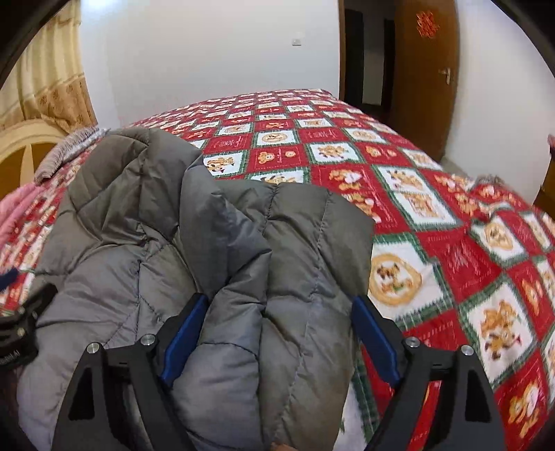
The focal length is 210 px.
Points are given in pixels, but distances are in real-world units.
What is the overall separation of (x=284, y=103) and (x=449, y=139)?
1.912 metres

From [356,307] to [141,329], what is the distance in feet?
0.359

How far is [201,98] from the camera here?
1.715 meters

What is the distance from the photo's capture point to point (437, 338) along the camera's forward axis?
12.0 centimetres

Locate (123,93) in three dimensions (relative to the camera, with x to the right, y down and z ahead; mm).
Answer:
(-1694, -1579, 1433)

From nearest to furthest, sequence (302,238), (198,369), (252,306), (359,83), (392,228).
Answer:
(198,369) < (252,306) < (302,238) < (392,228) < (359,83)

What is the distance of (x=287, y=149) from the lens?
356 millimetres

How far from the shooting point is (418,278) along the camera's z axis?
0.523ft

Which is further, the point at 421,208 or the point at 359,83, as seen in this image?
the point at 359,83

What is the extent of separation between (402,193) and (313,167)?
13.5 cm

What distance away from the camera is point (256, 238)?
0.107m

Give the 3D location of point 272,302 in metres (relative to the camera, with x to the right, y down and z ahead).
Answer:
(-0.004, 0.031, 0.103)

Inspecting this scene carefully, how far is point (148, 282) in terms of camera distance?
100 mm

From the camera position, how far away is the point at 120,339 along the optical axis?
0.258 feet

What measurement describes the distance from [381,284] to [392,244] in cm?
4.9

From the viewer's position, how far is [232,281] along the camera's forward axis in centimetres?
9.9
